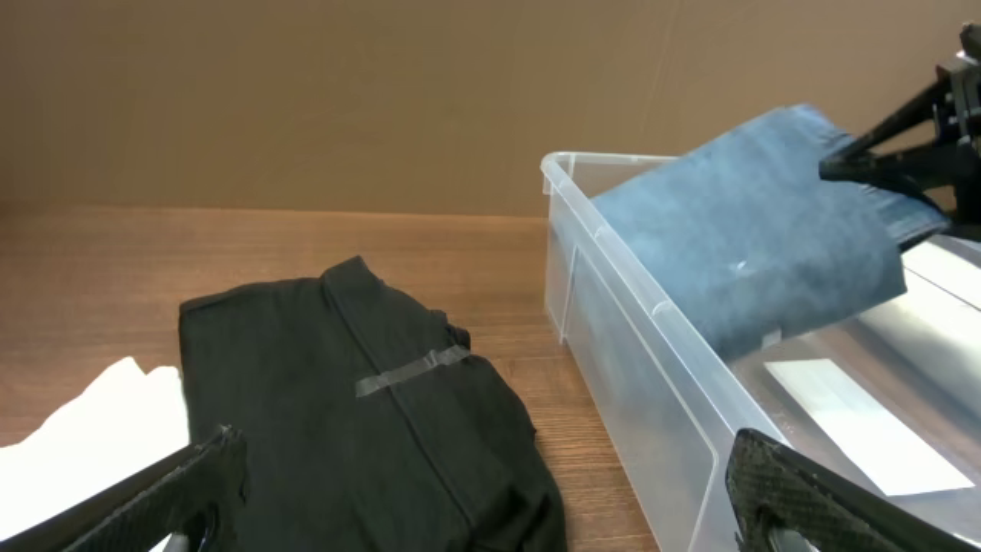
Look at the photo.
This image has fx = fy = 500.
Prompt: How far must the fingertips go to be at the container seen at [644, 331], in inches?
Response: 6 inches

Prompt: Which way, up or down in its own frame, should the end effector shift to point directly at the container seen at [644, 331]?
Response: down

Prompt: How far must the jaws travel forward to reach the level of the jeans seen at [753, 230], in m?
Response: 0.22 metres

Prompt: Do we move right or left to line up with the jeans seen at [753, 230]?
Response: right

